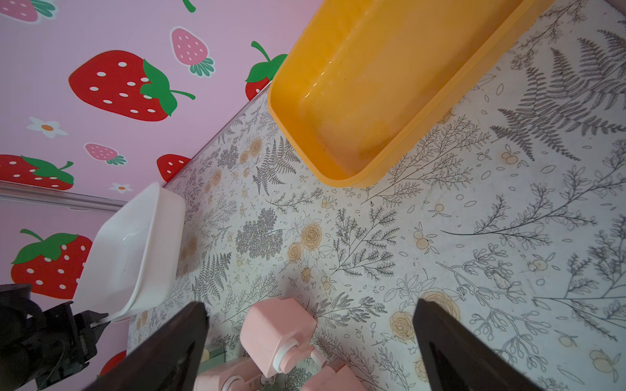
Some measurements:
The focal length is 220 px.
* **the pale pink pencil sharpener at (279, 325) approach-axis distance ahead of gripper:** 4.2 inches
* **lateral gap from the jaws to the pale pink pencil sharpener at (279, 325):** 1.5 inches to the left
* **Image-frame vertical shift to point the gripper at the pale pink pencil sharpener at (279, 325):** Down
